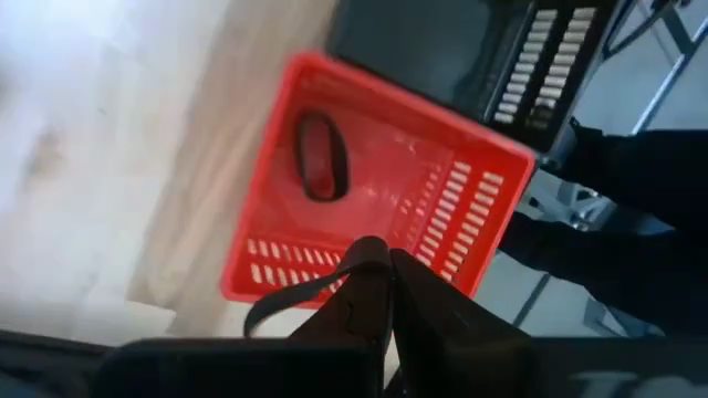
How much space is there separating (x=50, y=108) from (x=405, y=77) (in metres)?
0.181

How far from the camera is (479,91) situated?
0.803 ft

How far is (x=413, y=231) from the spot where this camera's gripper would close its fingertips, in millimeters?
150

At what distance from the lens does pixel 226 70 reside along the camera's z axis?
181 mm

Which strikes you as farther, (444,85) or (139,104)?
(444,85)

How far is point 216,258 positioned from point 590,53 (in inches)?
9.80

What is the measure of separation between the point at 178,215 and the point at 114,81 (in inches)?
2.81

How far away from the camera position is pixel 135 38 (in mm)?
162

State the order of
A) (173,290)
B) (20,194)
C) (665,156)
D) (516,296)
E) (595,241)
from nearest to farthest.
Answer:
(20,194) < (173,290) < (665,156) < (595,241) < (516,296)

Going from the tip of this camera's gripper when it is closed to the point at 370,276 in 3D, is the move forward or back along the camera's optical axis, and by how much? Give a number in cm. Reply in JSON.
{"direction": "back", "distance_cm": 2.5}

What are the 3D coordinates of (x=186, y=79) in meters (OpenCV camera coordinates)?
(-0.083, -0.061, 0.175)

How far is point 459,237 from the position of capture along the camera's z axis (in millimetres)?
235

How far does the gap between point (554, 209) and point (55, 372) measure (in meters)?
1.413

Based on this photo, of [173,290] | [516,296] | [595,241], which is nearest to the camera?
[173,290]

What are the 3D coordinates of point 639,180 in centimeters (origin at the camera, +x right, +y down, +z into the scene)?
(59.3, -4.5, 74.1)

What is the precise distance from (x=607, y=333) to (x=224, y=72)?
4.390 ft

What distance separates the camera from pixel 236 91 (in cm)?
18.6

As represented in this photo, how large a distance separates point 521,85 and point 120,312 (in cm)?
28.0

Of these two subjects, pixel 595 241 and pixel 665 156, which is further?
pixel 595 241

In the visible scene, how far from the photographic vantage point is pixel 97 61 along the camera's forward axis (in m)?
0.159

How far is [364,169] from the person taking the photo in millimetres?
227

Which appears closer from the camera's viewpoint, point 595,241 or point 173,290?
point 173,290

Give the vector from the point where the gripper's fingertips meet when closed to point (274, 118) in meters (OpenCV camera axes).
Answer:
(-0.042, -0.052, 0.032)

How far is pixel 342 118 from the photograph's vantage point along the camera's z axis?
0.210 m

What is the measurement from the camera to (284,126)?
0.198 meters

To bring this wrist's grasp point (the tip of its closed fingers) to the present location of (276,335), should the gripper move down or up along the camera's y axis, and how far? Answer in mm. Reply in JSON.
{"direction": "down", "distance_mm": 70}

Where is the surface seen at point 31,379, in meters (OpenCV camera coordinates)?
(-0.155, 0.085, 0.170)
